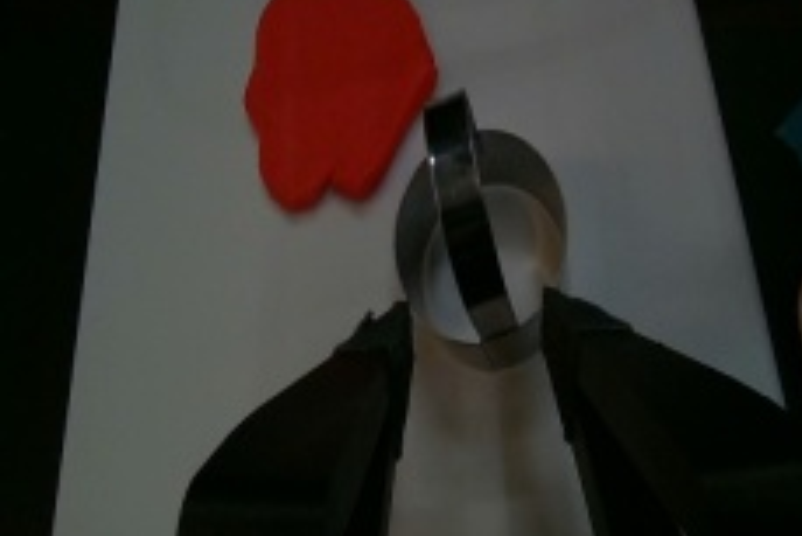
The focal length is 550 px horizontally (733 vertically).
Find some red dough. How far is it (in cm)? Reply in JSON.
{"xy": [344, 89], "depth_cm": 22.9}
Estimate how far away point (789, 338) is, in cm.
18.0
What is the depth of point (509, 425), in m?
0.192
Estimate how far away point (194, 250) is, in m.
0.238
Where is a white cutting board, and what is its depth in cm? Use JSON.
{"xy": [148, 425], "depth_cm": 21.9}
